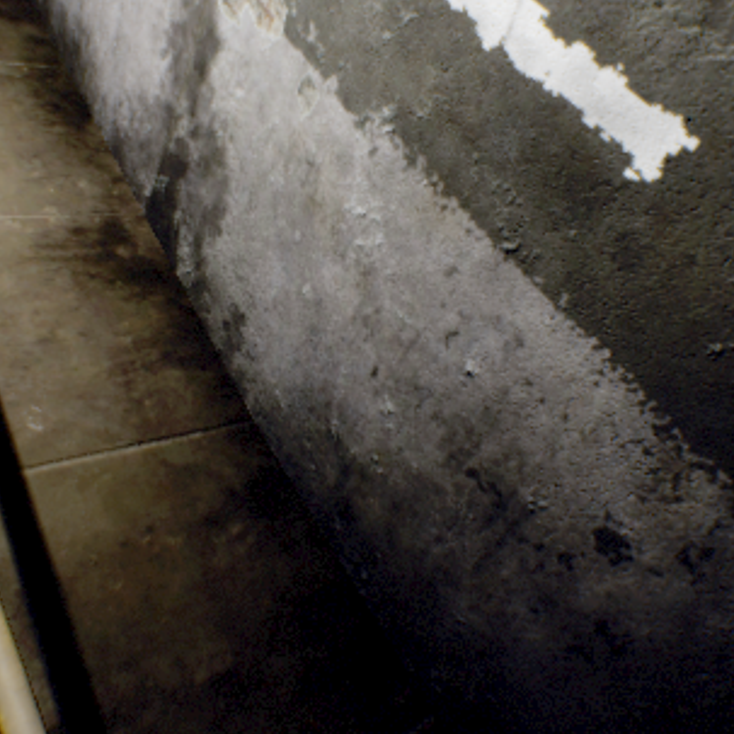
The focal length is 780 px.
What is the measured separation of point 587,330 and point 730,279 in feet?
1.17

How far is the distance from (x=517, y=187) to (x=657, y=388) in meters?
0.57

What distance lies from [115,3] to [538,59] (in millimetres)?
2596

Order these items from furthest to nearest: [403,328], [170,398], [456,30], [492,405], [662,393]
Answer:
1. [170,398]
2. [403,328]
3. [492,405]
4. [456,30]
5. [662,393]

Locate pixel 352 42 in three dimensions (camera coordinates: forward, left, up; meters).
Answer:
(2.24, 0.05, 0.98)

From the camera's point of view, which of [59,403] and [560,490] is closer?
[560,490]

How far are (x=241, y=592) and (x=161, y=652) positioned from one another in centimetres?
33

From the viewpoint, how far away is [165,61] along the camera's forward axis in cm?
320

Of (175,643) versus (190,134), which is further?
(190,134)

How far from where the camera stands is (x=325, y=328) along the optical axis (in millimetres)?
2603

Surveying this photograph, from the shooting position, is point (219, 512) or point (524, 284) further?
point (219, 512)

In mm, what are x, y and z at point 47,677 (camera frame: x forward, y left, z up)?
(2151, 882, -840)

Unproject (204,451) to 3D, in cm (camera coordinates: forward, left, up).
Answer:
(285, 60, -30)

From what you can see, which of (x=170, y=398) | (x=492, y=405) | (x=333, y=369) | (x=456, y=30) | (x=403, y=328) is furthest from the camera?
(x=170, y=398)

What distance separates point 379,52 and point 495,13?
17.3 inches

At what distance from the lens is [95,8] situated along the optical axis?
3.69 m

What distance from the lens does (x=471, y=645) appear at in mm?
2407

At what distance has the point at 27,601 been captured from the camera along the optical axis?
7.38 feet

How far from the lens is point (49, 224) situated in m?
3.27

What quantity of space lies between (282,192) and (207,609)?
140 cm

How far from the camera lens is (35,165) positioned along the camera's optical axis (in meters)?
3.47

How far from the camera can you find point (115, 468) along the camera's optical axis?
265cm

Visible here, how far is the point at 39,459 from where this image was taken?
2545 mm
